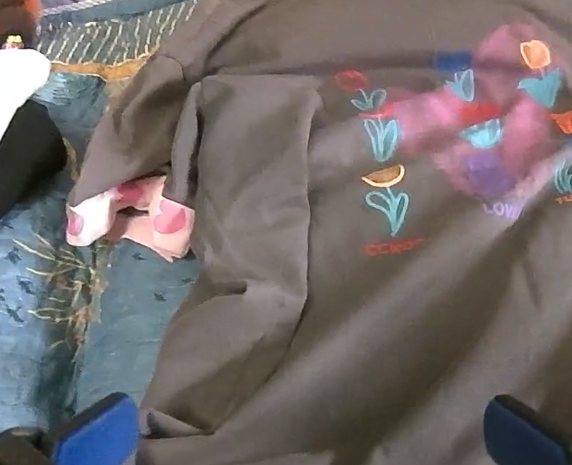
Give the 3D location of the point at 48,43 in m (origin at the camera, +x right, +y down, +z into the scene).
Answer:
(-0.291, -0.233, 0.592)

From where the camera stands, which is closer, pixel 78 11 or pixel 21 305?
pixel 21 305

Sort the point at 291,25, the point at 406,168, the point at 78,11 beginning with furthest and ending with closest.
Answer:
the point at 78,11 > the point at 291,25 > the point at 406,168

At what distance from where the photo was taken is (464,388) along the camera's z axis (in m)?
0.261

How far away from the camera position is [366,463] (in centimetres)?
24.3

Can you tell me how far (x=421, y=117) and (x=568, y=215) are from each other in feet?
0.437

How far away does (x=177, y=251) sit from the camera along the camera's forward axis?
33.5cm

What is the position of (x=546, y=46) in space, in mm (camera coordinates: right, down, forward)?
(220, -163, 410)

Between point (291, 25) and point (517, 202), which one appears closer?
point (517, 202)

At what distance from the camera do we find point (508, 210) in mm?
324

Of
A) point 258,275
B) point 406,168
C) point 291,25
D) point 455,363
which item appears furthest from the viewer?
point 291,25

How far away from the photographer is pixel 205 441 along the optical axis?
253mm

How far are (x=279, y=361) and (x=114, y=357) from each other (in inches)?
4.34

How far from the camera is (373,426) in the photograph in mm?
255

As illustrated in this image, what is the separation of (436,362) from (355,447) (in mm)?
62

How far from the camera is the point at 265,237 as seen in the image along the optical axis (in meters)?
0.325

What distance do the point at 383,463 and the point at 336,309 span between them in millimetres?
90

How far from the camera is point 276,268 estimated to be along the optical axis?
31.5 centimetres

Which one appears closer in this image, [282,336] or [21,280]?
[282,336]

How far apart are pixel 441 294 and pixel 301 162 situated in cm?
12.2

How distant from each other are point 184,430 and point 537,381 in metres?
0.186

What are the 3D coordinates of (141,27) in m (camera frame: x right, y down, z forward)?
(-0.174, -0.246, 0.607)

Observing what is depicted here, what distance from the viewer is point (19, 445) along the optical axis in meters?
0.081
